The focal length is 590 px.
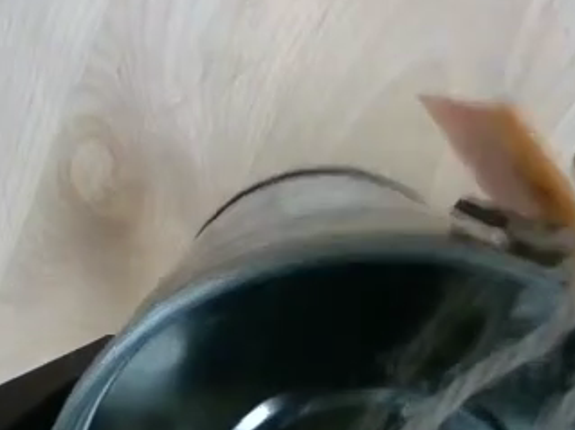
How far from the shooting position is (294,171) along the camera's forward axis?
0.469ft

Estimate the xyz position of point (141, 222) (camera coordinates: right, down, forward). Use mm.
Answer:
(-36, 2, 144)

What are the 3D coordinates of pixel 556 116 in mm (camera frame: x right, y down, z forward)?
(64, -23, 141)

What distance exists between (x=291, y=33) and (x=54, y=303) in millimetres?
88

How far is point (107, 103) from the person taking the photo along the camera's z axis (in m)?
0.14

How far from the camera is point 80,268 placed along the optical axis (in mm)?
145

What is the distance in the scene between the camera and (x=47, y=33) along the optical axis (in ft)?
0.45

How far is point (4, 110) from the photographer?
14.0 centimetres

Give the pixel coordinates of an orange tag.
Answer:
(545, 202)

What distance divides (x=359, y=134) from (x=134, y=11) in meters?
0.06

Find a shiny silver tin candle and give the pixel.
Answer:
(383, 380)

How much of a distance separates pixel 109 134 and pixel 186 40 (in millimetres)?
29

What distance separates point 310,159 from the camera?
0.466 feet

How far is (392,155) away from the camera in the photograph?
0.14 m

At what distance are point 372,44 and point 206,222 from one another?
0.188 feet

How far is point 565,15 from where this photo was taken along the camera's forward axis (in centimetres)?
13.8
